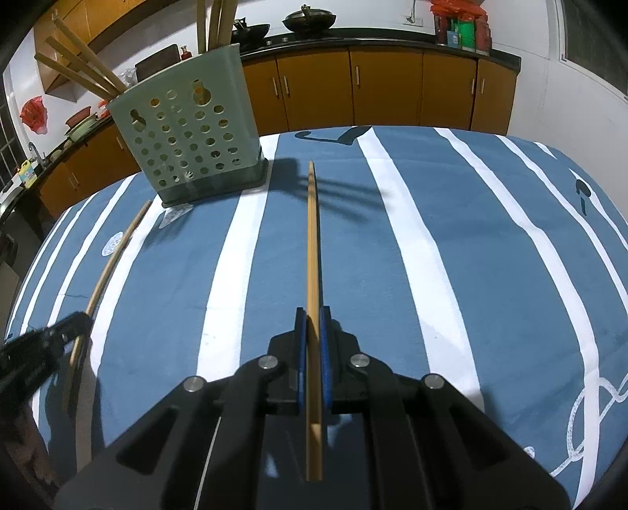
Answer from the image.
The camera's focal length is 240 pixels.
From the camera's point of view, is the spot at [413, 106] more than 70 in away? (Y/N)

N

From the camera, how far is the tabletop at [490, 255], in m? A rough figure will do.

Approximately 0.15 m

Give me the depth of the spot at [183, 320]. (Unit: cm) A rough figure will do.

Approximately 15 cm

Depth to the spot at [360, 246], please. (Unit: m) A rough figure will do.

Approximately 0.17 m

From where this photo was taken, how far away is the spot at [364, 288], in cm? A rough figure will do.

Approximately 15 cm

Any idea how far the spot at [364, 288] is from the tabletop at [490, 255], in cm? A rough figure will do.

Approximately 11 cm

